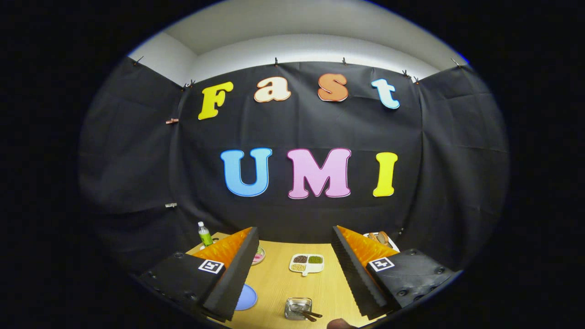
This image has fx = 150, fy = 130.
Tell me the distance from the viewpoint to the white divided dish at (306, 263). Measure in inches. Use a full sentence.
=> The camera is 22.1 inches from the white divided dish at (306, 263).
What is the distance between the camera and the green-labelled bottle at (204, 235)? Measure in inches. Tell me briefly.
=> Depth: 24.4 inches.
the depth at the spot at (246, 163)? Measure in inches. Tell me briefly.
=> 32.0 inches from the camera.
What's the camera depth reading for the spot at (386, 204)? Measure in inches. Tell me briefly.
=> It's roughly 30.3 inches from the lens.
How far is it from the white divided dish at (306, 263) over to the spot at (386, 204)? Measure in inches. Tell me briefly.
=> The distance is about 23.5 inches.
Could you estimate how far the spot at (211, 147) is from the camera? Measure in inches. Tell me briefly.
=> Looks like 32.5 inches.
